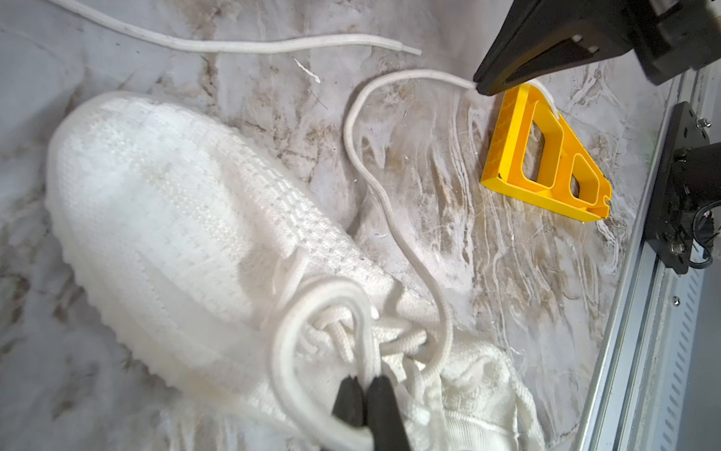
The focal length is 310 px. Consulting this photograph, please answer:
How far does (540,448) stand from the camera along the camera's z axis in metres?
0.136

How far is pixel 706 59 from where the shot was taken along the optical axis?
0.417ft

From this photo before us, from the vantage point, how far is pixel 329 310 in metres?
0.113

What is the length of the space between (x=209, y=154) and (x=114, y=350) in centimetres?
8.4

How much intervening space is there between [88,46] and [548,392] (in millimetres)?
332

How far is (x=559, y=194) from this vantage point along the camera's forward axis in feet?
0.815

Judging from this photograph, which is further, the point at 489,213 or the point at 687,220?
the point at 687,220

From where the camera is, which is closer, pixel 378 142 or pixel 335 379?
pixel 335 379

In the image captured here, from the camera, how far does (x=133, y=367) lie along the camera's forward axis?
0.426 ft

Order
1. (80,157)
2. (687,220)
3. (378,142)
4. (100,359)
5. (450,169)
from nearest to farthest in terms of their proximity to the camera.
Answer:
(80,157) < (100,359) < (378,142) < (450,169) < (687,220)

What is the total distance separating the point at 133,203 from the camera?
0.107 meters

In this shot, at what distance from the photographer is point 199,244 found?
11.3cm

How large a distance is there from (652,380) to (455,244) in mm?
257

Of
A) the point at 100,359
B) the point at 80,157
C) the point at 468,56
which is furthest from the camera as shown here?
the point at 468,56

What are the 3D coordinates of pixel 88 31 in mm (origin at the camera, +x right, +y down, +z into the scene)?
(-118, -80, 135)

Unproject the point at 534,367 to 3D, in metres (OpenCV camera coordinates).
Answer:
(0.127, 0.097, 0.227)

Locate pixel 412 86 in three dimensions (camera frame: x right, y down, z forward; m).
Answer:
(0.035, -0.088, 0.208)

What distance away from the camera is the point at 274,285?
116mm

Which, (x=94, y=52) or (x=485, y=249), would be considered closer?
(x=94, y=52)

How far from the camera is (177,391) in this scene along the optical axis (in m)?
0.135

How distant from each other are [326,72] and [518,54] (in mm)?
109

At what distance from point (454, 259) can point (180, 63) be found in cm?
18.6
